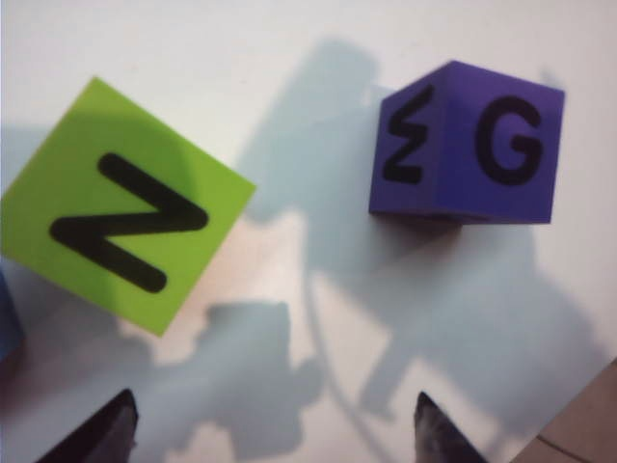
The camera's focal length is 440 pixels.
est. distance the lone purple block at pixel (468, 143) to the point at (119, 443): 5 in
